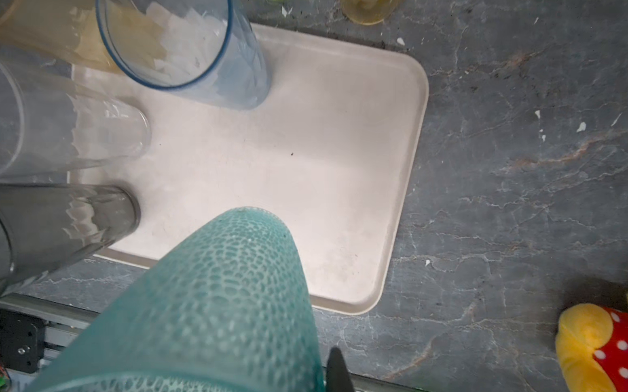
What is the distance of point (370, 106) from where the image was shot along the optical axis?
0.965ft

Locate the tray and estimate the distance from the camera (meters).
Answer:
(327, 150), 0.304 meters

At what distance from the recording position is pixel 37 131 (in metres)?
0.193

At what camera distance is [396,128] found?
294 mm

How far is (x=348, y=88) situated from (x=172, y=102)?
19.7 cm

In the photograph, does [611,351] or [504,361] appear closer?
[611,351]

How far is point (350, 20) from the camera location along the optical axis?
289mm

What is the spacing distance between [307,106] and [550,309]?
35.6cm

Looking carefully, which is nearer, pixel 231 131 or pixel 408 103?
pixel 408 103

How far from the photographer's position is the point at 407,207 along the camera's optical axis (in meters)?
0.307

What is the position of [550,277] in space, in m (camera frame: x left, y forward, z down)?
(-0.273, 0.301, 0.088)

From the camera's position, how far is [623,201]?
28.3 centimetres

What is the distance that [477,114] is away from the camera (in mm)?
288

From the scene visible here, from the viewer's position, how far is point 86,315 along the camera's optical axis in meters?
0.363

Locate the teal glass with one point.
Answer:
[218,317]

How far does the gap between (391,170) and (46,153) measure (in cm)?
29.6

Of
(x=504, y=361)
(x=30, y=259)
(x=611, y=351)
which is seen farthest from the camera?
(x=504, y=361)

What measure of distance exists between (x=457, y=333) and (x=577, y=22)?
335mm

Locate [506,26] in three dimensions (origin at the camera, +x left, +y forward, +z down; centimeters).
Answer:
(-19.8, 27.5, -16.2)
